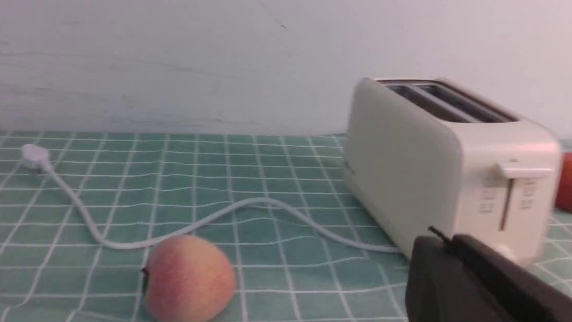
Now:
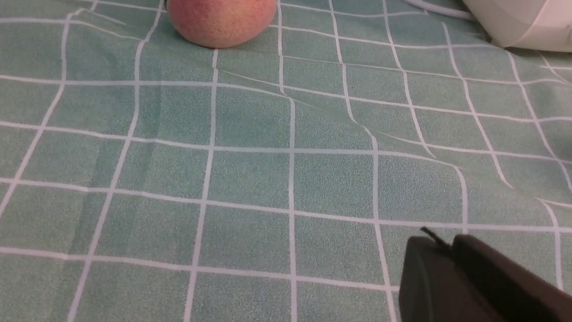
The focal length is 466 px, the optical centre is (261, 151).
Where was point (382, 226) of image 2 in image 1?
out of view
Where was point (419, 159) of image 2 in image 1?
out of view
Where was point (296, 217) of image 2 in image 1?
out of view
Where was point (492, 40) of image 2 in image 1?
hidden
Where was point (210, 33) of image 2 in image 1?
[182, 319]
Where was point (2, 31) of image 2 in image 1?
out of view
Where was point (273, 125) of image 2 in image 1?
out of view
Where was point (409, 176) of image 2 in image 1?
out of view
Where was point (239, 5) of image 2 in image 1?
[204, 295]
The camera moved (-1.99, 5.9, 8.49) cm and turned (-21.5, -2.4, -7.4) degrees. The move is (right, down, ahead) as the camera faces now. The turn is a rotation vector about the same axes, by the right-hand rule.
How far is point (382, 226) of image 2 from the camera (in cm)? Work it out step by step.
Same point in image 1: out of view, so can't triangulate
Depth ≈ 25.4 cm
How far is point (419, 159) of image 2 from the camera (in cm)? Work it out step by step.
Same point in image 1: out of view, so can't triangulate
Depth ≈ 27.2 cm
